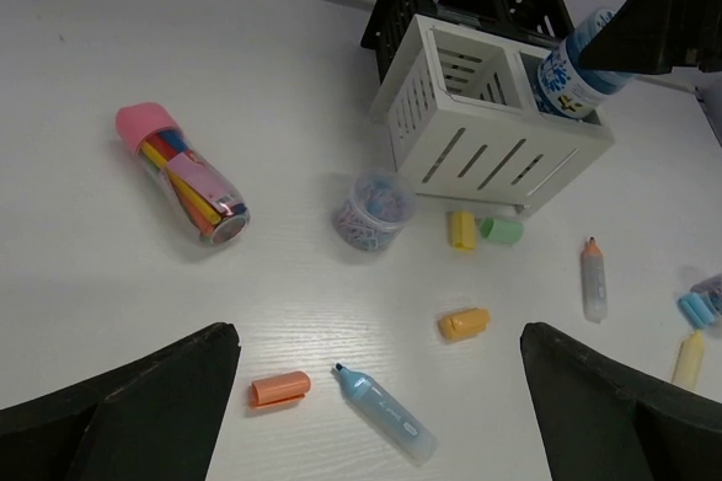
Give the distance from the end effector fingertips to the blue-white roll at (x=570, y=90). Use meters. around 0.35 meters
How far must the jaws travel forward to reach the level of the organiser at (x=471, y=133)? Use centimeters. around 26 centimeters
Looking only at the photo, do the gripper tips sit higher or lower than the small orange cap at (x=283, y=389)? higher
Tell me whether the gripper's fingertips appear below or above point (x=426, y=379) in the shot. above
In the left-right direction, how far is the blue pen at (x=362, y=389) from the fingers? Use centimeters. 2 centimeters to the left
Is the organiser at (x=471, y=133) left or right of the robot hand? right
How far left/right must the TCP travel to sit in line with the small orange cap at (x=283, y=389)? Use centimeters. 8 centimeters to the left
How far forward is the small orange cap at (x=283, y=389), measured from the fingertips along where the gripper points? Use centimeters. around 8 centimeters
